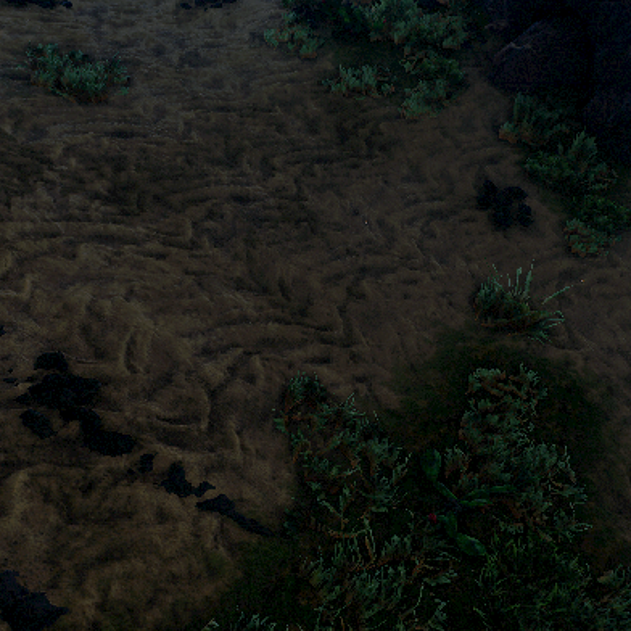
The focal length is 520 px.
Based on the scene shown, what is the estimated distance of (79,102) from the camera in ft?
18.6

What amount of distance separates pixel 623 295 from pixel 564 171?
1.85 meters

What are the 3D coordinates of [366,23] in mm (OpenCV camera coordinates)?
(802, -4240, 8240)

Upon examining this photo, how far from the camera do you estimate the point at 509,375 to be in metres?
3.61

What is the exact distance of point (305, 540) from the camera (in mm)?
2142

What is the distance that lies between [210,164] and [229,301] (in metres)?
2.14

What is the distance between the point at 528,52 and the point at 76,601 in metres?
7.89

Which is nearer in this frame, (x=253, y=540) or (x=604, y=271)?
(x=253, y=540)

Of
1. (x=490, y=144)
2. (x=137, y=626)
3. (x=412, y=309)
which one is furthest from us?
(x=490, y=144)

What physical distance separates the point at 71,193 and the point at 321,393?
8.35ft

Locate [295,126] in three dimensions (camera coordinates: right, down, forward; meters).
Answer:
(-0.20, -2.12, 6.31)

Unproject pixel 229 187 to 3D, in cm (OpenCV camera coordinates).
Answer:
(-74, -110, 489)

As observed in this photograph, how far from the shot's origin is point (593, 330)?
4272 millimetres

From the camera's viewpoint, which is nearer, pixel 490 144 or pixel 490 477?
pixel 490 477

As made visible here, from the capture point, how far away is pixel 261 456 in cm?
247

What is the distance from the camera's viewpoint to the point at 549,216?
5.46m

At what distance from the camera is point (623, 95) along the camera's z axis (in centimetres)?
616

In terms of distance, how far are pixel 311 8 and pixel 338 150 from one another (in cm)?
366

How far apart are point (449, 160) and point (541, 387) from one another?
3.44 metres

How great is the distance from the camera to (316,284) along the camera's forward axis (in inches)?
159

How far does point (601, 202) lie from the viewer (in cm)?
551

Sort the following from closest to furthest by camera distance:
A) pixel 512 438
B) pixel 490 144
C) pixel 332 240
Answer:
pixel 512 438 < pixel 332 240 < pixel 490 144

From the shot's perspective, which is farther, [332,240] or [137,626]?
[332,240]
